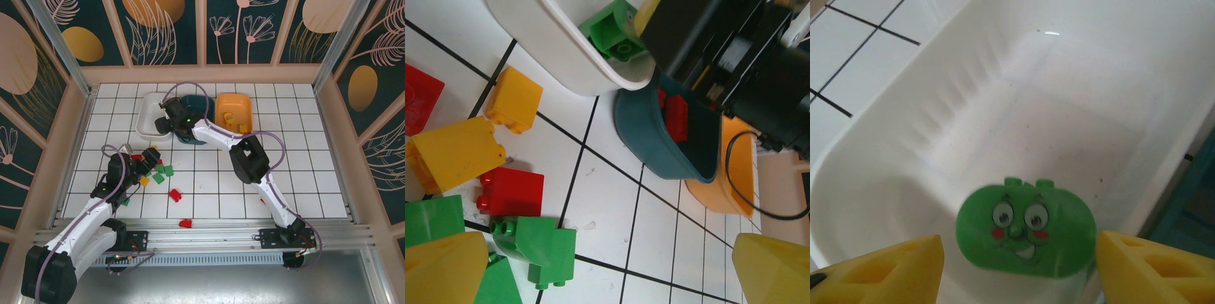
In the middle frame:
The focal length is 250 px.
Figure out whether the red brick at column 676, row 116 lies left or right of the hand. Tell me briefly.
Confirmed: right.

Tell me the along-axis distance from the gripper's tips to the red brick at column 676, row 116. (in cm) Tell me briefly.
28.1 cm ahead.

